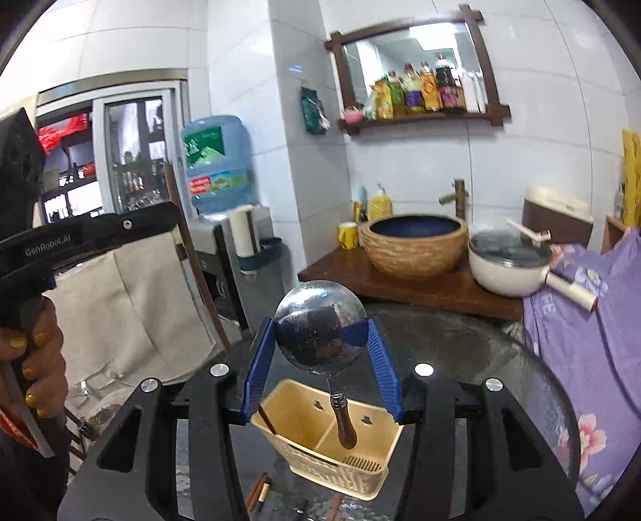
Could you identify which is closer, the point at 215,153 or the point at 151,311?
the point at 215,153

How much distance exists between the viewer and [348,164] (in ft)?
3.809

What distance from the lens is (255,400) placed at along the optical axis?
74 millimetres

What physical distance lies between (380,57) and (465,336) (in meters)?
1.173

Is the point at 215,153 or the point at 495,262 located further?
the point at 215,153

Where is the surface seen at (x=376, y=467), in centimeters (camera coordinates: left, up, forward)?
(-7.1, -26.6, 22.4)

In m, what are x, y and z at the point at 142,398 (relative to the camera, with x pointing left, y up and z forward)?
(0.056, -0.044, 0.053)

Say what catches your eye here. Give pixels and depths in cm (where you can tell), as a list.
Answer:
- round glass table [481,353]
- holder [281,397]: 24.8 cm
- ladle [317,341]: 11.5 cm

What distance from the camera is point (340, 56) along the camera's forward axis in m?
0.903

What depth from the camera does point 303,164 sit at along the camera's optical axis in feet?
3.013

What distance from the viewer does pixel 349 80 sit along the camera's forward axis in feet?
3.109

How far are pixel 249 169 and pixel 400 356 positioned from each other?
3.448ft

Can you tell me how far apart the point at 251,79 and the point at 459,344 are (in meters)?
1.161

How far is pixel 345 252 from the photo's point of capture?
1.083 metres

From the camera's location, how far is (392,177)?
1058mm

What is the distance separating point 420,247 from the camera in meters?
0.671

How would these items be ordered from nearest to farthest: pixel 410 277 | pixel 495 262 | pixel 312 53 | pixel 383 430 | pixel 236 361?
pixel 236 361 < pixel 383 430 < pixel 495 262 < pixel 410 277 < pixel 312 53

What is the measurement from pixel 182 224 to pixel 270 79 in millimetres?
911
